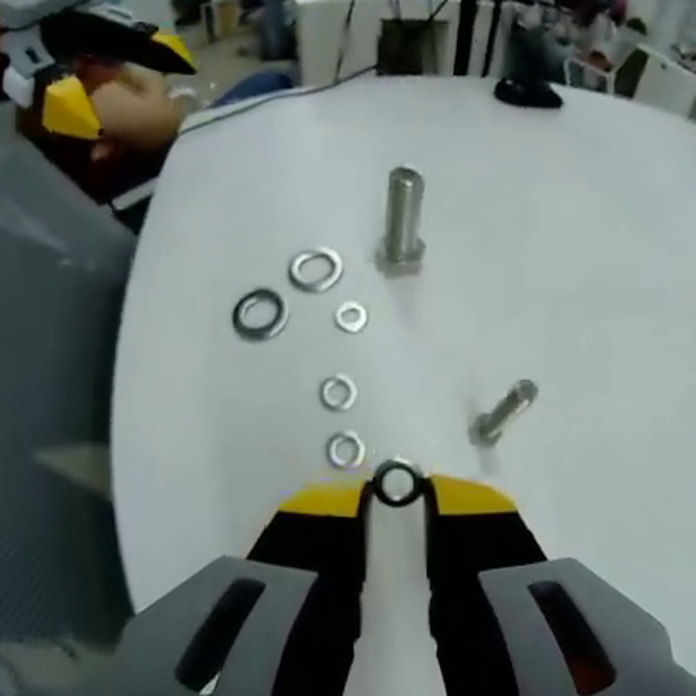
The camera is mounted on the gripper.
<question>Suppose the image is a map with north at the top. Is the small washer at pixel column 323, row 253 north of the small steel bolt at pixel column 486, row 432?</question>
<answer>yes</answer>
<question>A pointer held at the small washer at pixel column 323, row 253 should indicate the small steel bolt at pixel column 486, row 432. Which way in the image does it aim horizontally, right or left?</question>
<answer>right</answer>
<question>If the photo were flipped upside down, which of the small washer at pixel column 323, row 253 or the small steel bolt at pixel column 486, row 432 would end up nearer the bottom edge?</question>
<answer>the small washer</answer>
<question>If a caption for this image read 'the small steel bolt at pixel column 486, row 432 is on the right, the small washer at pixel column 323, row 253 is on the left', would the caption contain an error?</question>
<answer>no</answer>
